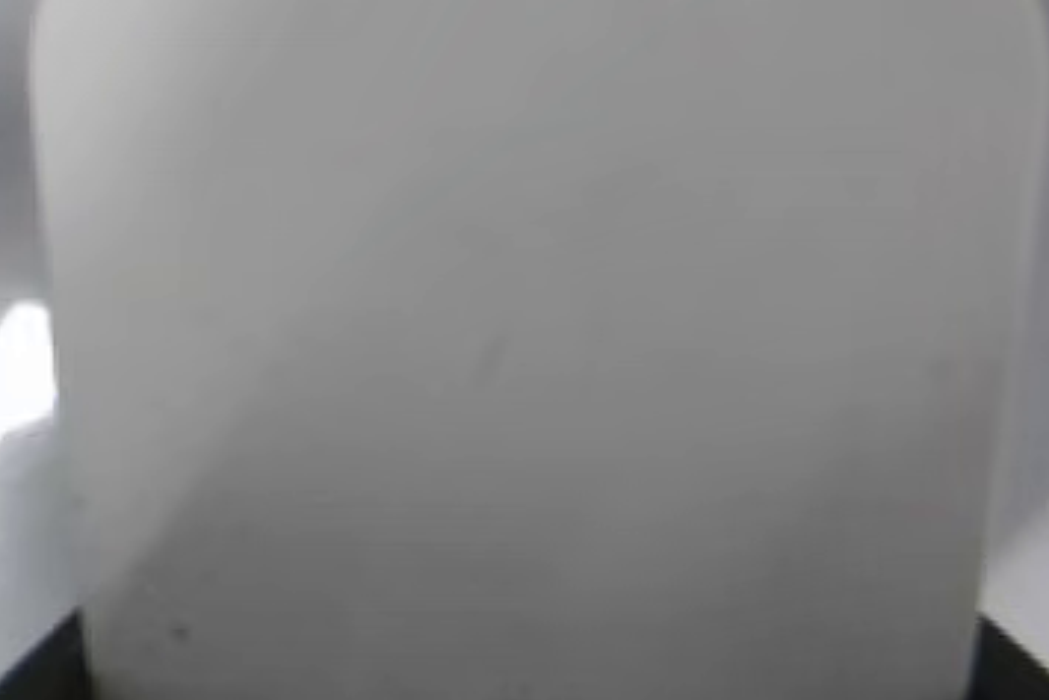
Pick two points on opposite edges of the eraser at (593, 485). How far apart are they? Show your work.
Real span ≈ 6.0 cm
Opposite edges: (69, 485), (991, 485)
Span in pixels = 991 − 69 = 922 px
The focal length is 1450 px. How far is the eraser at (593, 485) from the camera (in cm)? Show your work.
Distance from the camera = focal length × real span / span in pixels = 1450 × 6.0 / 922 = 9.4 cm
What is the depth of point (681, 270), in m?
0.09
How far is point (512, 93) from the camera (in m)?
0.09
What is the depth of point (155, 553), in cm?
9.6
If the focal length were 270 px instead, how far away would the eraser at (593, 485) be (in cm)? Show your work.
Distance from the camera = focal length × real span / span in pixels = 270 × 6.0 / 922 = 1.8 cm
